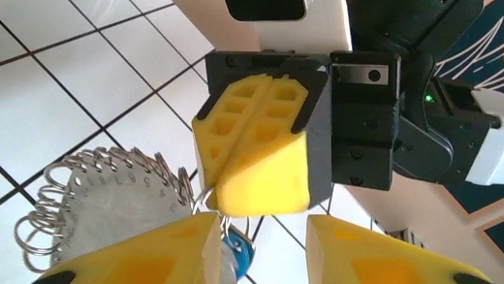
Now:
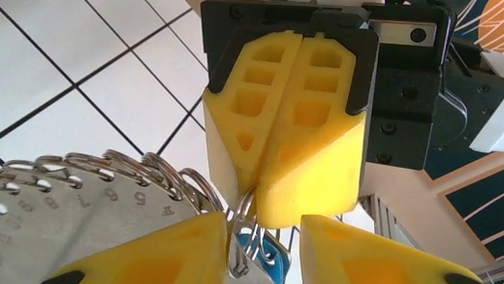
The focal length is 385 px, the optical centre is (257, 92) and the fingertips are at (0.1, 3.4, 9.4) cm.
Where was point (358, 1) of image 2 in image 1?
[328, 50]
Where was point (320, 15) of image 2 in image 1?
[289, 61]
